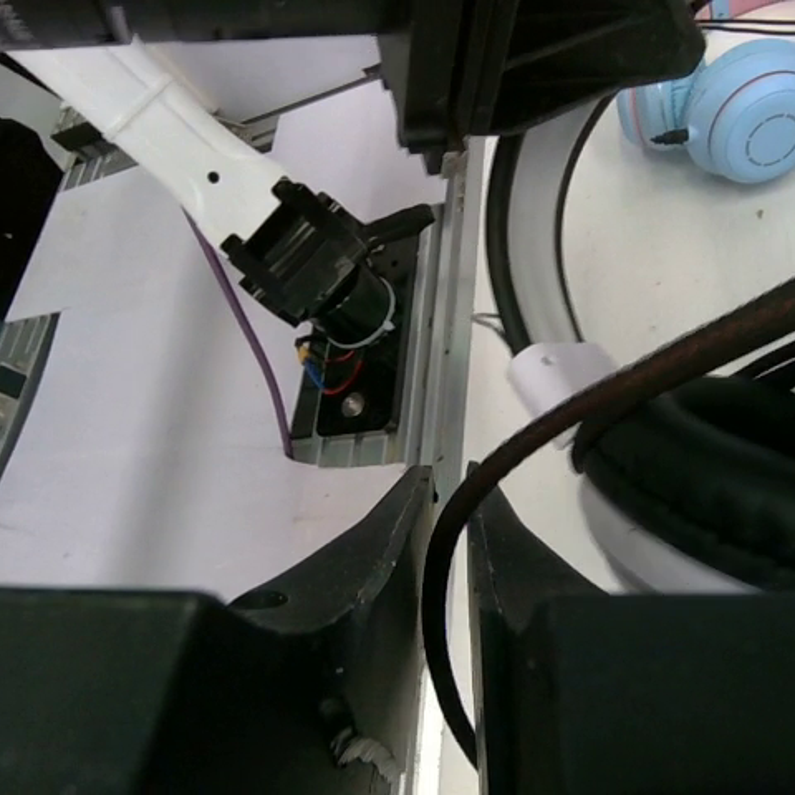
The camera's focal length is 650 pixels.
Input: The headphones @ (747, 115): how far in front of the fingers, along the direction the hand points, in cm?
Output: 29.4 centimetres
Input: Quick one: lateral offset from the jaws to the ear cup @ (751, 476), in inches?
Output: 2.4 inches to the right
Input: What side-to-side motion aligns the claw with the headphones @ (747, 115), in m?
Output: 0.164 metres to the right
